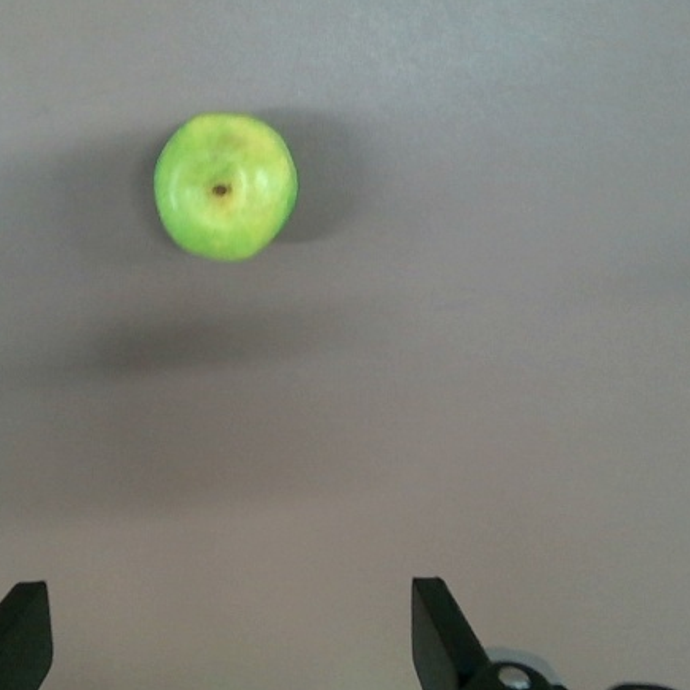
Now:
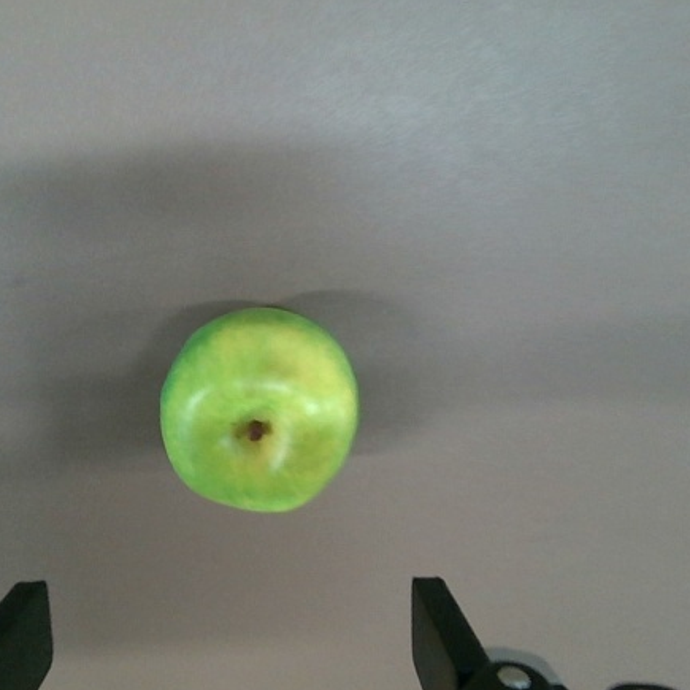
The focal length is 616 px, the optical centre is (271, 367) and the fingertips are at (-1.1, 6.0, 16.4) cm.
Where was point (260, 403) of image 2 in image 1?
[222, 166]
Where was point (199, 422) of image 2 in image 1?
[181, 181]
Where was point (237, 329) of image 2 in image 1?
[205, 117]
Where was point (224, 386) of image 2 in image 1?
[196, 153]
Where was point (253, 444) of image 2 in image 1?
[219, 199]
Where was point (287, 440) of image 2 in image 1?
[242, 193]
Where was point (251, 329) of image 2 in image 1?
[215, 116]
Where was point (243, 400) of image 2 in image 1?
[210, 164]
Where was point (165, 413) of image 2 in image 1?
[157, 180]
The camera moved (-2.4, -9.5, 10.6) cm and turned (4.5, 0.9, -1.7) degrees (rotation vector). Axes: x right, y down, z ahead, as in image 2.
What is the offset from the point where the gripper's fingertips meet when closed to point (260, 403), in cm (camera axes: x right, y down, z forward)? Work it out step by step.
Match in image 1: (222, 166)
Lens distortion: small
Without the rotation = (222, 166) rotated by (-4.5, -0.9, 1.7) degrees = (219, 217)
Parallax in y = 217 - 403 = -186 px
Pixels from centre = 217 - 367 = -150 px
Depth = (focal length × move down - pixels from centre × move ahead) / parallax = (616 × (-9.5) - (-150) × 10.6) / (-186) = (-5852 - (-1590)) / (-186) = -4262 / (-186) = 22.9 cm
Right of the camera = (x - centre x) × depth / focal length = (260 - 271) × 22.9 / 616 = -0.4 cm
Down from the camera = (y - centre y) × depth / focal length = (403 - 367) × 22.9 / 616 = 1.3 cm
Offset = (right, down, depth) - fingertips = (-0.4, 1.3, 22.9) - (-1.1, 6.0, 16.4) = (0.7, -4.7, 6.5) cm
Would the fingertips close on that exact spot? no
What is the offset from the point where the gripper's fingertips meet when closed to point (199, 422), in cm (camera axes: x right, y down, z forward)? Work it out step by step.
Match in image 1: (181, 181)
Lens distortion: small
Without the rotation = (181, 181) rotated by (-4.5, -0.9, 1.7) degrees = (178, 230)
Parallax in y = 230 - 422 = -192 px
Pixels from centre = 230 - 367 = -137 px
Depth = (focal length × move down - pixels from centre × move ahead) / parallax = (616 × (-9.5) - (-137) × 10.6) / (-192) = (-5852 - (-1452.2)) / (-192) = -4399.8 / (-192) = 22.9 cm
Right of the camera = (x - centre x) × depth / focal length = (199 - 271) × 22.9 / 616 = -2.7 cm
Down from the camera = (y - centre y) × depth / focal length = (422 - 367) × 22.9 / 616 = 2.0 cm
Offset = (right, down, depth) - fingertips = (-2.7, 2.0, 22.9) - (-1.1, 6.0, 16.4) = (-1.6, -4.0, 6.5) cm
Would the fingertips close on that exact spot? no
